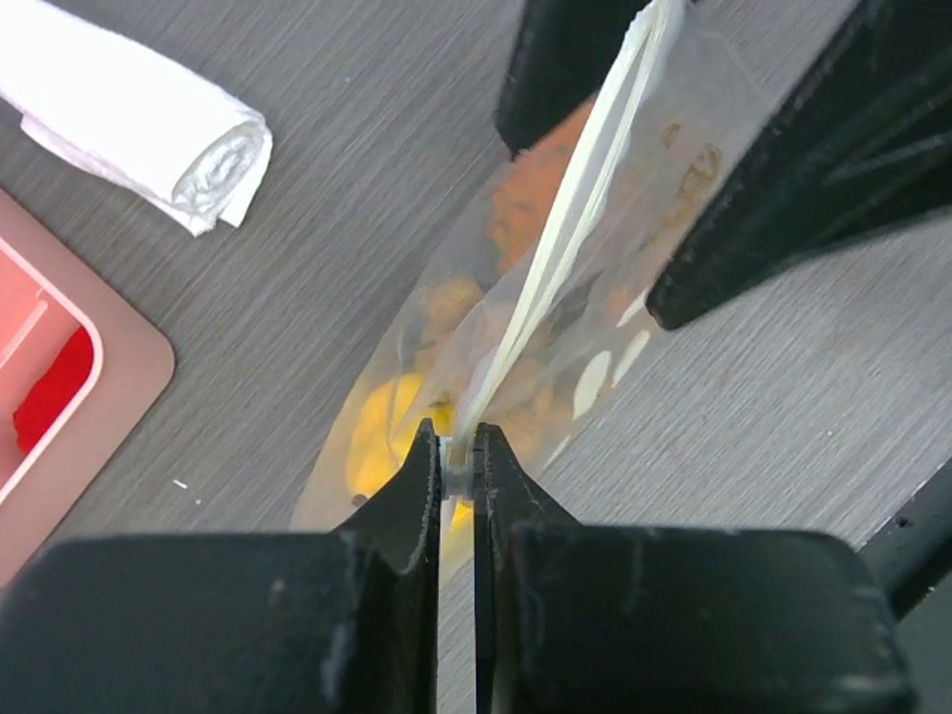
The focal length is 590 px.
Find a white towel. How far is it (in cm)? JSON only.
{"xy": [104, 103], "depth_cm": 34.4}
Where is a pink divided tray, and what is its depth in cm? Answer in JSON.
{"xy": [54, 298], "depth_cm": 33.1}
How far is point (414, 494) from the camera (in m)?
0.097
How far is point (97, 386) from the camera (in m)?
0.317
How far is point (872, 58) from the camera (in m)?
0.078
